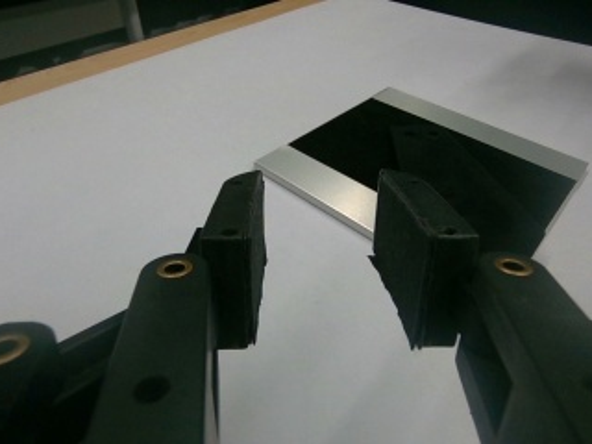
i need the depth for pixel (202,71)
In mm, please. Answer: About 372 millimeters
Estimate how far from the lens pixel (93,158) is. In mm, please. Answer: About 262 millimeters
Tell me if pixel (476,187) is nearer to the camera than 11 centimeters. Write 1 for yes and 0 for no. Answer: 0
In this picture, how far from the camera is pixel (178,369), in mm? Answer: About 52 millimeters
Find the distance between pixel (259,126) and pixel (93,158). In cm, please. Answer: About 11.6 centimeters
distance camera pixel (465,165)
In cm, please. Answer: About 26.2 centimeters
